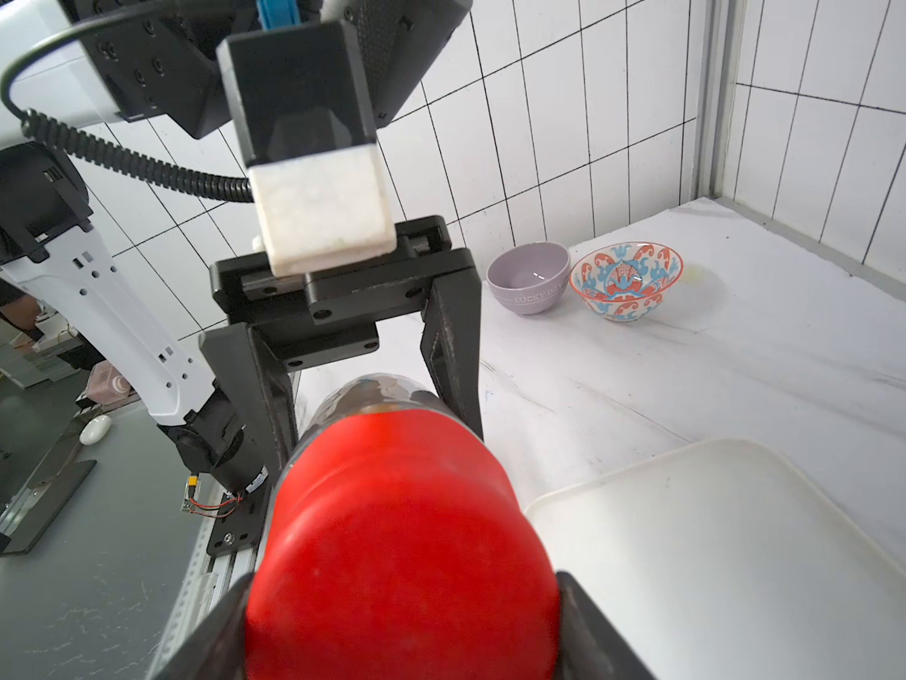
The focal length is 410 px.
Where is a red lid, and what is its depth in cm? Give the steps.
Location: (401, 612)
Edge pixels: (259, 568), (551, 568)
Apparent size = 551 - 259 = 292 px
Physical size: about 5.7 cm
Depth = focal length * physical size / apparent size = 410 * 5.7 / 292 = 8.0 cm
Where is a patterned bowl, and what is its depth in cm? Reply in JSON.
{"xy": [623, 276], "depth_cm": 54.3}
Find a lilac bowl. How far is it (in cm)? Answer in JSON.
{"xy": [526, 294], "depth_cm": 53.5}
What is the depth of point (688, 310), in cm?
49.0
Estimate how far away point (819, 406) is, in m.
0.359
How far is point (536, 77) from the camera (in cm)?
57.2
